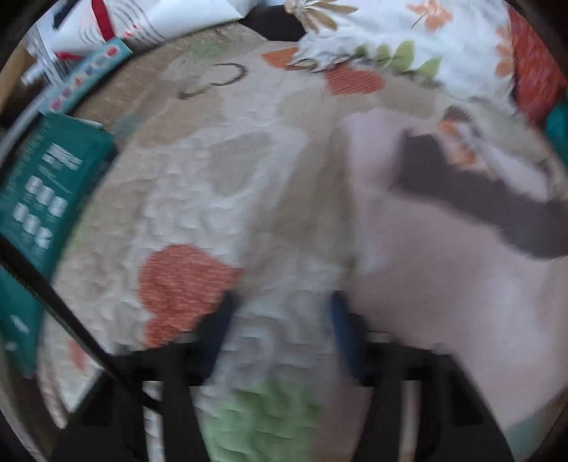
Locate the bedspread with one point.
249,185
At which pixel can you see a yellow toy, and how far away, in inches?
Can't see any yellow toy.
